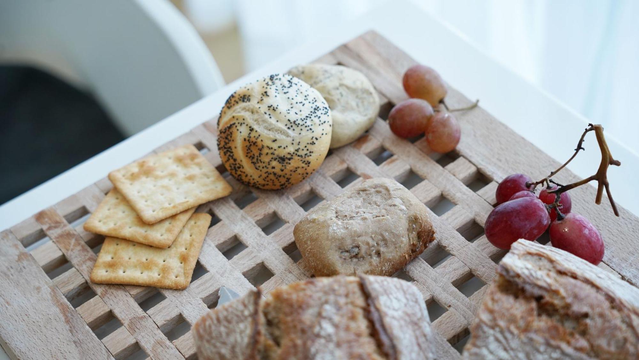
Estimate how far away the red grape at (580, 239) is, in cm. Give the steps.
Opposite edges: (550, 224), (605, 248)
Actual size ≈ 3.7 cm
Apparent size = √((605 - 550)² + (248 - 224)²) = 60 px
Focal length ≈ 1430 px
Depth = focal length · actual size / apparent size = 1430 · 3.7 / 60 = 88.2 cm
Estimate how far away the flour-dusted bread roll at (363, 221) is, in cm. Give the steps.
Opposite edges: (293, 230), (435, 230)
Actual size ≈ 8.9 cm
Apparent size = 435 - 293 = 142 px
Depth = focal length · actual size / apparent size = 1430 · 8.9 / 142 = 89.6 cm
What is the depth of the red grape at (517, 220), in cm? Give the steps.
Opposite edges: (485, 233), (548, 212)
Actual size ≈ 4.2 cm
Apparent size = √((548 - 485)² + (233 - 212)²) = 66 px
Depth = focal length · actual size / apparent size = 1430 · 4.2 / 66 = 91.0 cm
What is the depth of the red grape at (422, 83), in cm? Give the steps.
Opposite edges: (403, 75), (447, 93)
Actual size ≈ 3.3 cm
Apparent size = √((447 - 403)² + (93 - 75)²) = 48 px
Depth = focal length · actual size / apparent size = 1430 · 3.3 / 48 = 98.3 cm
